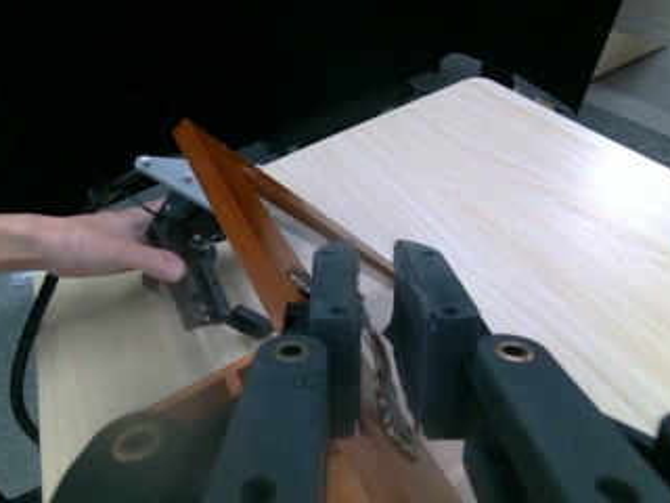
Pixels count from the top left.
Query: How far is the spot at [11, 428] from me, looking through this camera? Roughly is fine.
Result: 1.08 meters
Query: Work out how far the spot at [631, 99] is from the camera's viewpoint. Roughly is fine.
Result: 1.68 meters
Query: the spot at [612, 195] further from lens than the spot at [191, 177]
Result: Yes
Query: What distance is the spot at [583, 195] from the camera at? Roughly is fine.
Result: 0.43 meters
Query: Distance of the spot at [459, 122] from the lens? Roughly is fine.
Result: 0.55 meters
Query: What depth does the camera see the spot at [562, 334] at? Roughly is fine.
Result: 0.33 meters
